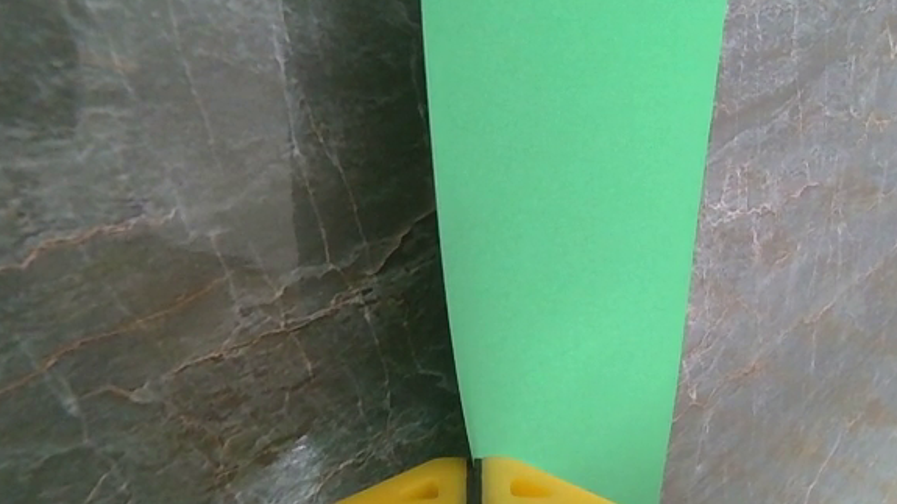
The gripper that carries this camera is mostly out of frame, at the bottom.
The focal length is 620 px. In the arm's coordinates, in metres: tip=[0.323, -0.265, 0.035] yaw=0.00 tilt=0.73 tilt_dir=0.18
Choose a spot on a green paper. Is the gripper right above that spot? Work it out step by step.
Green paper: at (574, 11)
Going straight down, the gripper lands at: (390, 426)
Gap right in the image ≈ 0.037 m
Gap up in the image ≈ 0.069 m
Image right, in the arm's axes = (cos(yaw), sin(yaw)) = (cos(0.00), sin(0.00)) = (1.000, 0.000)
Image up, in the arm's axes = (-sin(yaw), cos(yaw)) = (0.000, 1.000)
Move = gap right * image right + gap up * image up = 0.037 * (1.000, 0.000) + 0.069 * (0.000, 1.000) = (0.037, 0.069) m
Goal = tip + move = (0.323, -0.265) + (0.037, 0.069) = (0.360, -0.196) m
Length of the move = sqrt(0.037^2 + 0.069^2) = 0.078 m
Lined up (within 0.02 m)? 0.078 >= 0.02, so no
